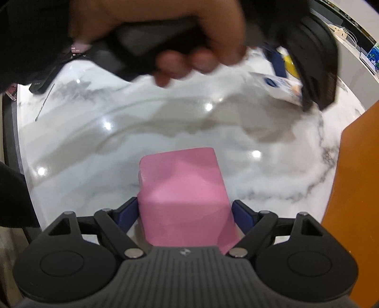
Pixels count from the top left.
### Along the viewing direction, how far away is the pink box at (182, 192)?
Roughly 127 mm

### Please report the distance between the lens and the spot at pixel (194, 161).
Roughly 138 mm

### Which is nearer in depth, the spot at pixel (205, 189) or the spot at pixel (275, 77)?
The spot at pixel (205, 189)

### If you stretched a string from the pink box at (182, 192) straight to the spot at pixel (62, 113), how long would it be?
Roughly 218 mm

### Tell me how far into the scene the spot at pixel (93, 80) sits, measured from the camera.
Roughly 231 mm

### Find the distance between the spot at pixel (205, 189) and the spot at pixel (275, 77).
Roughly 160 mm

